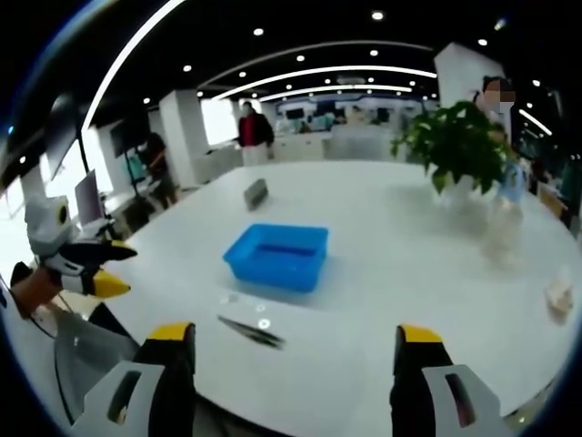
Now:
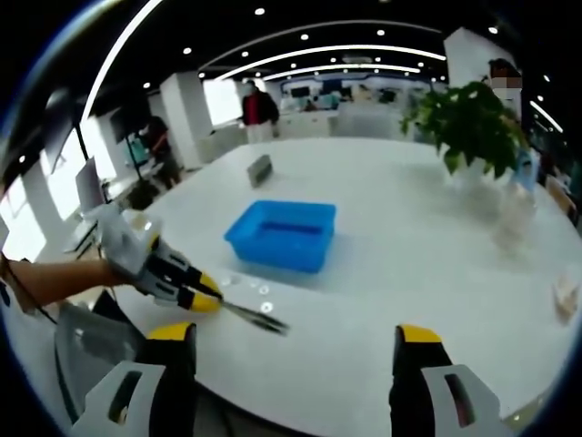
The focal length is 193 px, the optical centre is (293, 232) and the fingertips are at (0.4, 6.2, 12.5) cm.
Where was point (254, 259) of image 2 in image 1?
[251, 279]
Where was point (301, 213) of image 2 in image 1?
[296, 236]
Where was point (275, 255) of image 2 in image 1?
[272, 275]
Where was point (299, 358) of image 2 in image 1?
[295, 369]
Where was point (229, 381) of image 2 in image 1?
[227, 389]
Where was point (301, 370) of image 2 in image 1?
[297, 380]
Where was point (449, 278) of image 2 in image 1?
[438, 291]
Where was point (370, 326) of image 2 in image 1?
[364, 339]
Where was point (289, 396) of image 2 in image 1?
[286, 404]
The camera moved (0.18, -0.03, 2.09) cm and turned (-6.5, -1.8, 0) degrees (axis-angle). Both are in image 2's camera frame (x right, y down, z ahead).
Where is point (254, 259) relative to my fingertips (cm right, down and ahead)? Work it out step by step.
Same point in image 1: (251, 279)
Lens distortion: small
With the camera's turn undone = (251, 279) rotated by (6.5, 1.8, 0) degrees = (258, 256)
Disparity in x = 258 − 254 = 4 px, too small to triangulate
Depth ≈ 32.2 cm
Right of the camera ≈ -6.7 cm
Down from the camera ≈ 4.5 cm
From the fingertips = (right, down, depth) − fingertips = (-6.7, 4.5, 32.2) − (0.4, 6.2, 12.5) = (-7.1, -1.7, 19.7) cm
Would closing now pinch that exact spot? no
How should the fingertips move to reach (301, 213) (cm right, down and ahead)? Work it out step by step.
Same point in image 1: (296, 236)
Lens distortion: small
With the camera's turn undone = (296, 236) rotated by (6.5, 1.8, 0) degrees = (302, 214)
Disparity in x = 302 − 301 = 1 px, too small to triangulate
Depth ≈ 36.5 cm
Right of the camera = (x − centre x) × depth ÷ focal length = (301 − 293) × 36.5 ÷ 193 = 1.5 cm
Down from the camera = (y − centre y) × depth ÷ focal length = (213 − 232) × 36.5 ÷ 193 = -3.6 cm
From the fingertips = (right, down, depth) − fingertips = (1.5, -3.6, 36.5) − (0.4, 6.2, 12.5) = (1.1, -9.8, 24.0) cm
Would closing now pinch that exact spot? no
